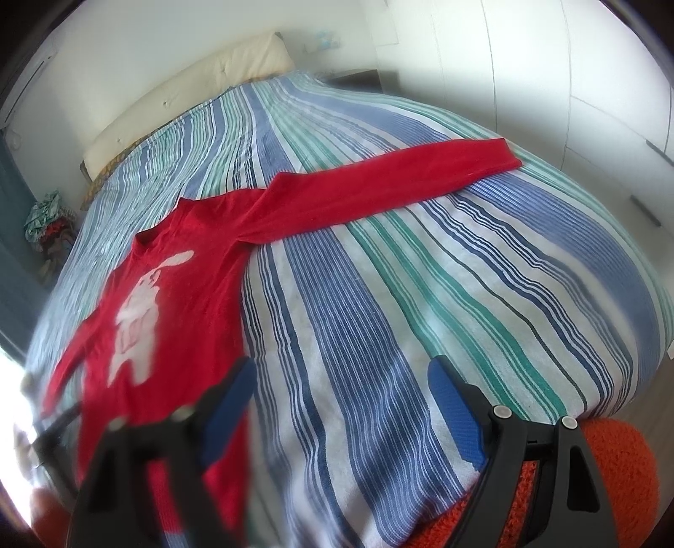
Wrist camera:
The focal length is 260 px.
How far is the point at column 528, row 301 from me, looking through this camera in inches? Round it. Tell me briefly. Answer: The point at column 528, row 301 sits 5 inches from the camera.
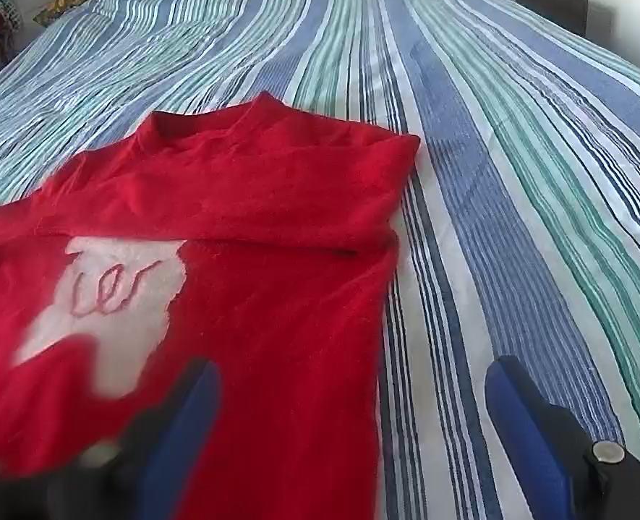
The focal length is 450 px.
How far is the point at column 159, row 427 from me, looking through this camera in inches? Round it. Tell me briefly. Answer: The point at column 159, row 427 sits 3 inches from the camera.
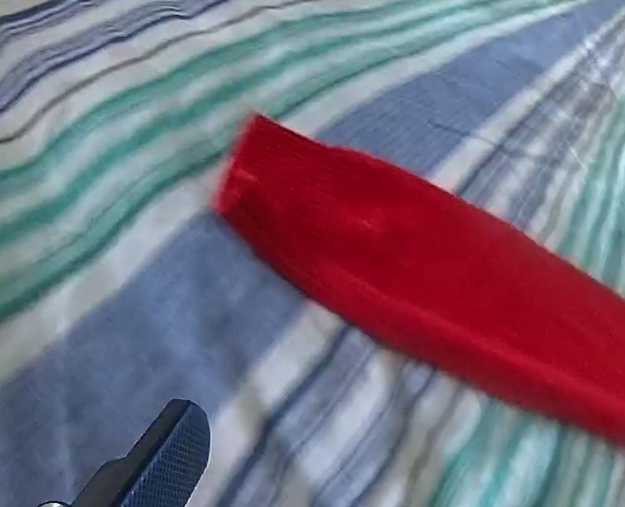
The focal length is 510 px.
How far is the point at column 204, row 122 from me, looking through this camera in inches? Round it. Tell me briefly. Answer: The point at column 204, row 122 sits 8 inches from the camera.
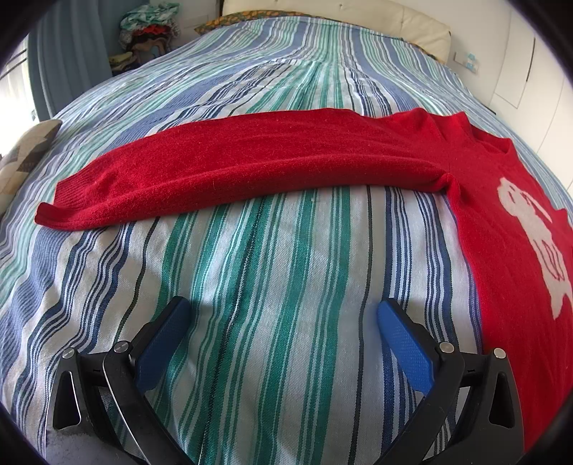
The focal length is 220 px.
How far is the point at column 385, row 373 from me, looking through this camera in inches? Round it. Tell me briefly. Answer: The point at column 385, row 373 sits 3 inches from the camera.
